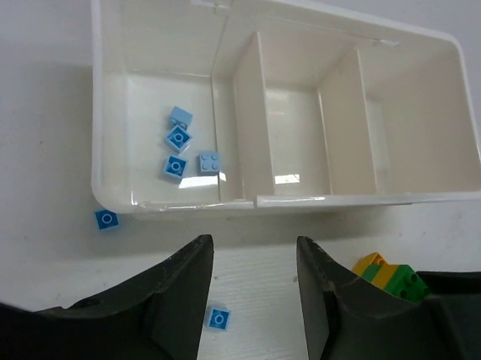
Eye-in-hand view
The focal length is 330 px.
Identify whether the white tray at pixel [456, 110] is left or right of the gripper in the image.
Options: right | left
Answer:
right
How far past the fingertips, in the pointing direction, is the white tray?
Options: 29.0 inches | 13.4 inches | 6.2 inches | 62.9 inches
Answer:
6.2 inches
